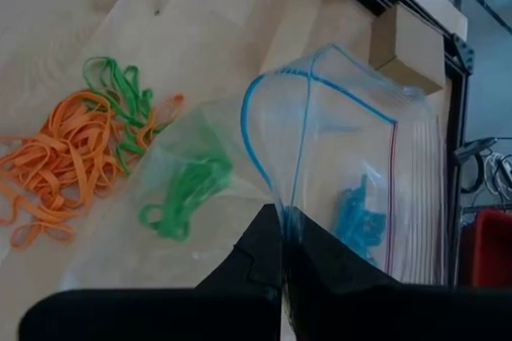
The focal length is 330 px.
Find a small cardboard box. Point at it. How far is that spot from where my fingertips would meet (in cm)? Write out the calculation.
Where the fingertips would meet: at (278, 215), depth ≈ 10.9 cm
Small cardboard box: at (407, 42), depth ≈ 47.9 cm
Forward = object depth − fingertip depth = 47.9 − 10.9 = 37.0 cm
Right of the fingertips ≈ 22.7 cm
Down from the fingertips ≈ -19.1 cm
Total distance = √(forward² + right² + down²) = √(37.0² + 22.7² + (-19.1)²) = 47.4 cm
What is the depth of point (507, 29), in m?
2.708
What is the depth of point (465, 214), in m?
1.269
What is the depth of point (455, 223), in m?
0.484
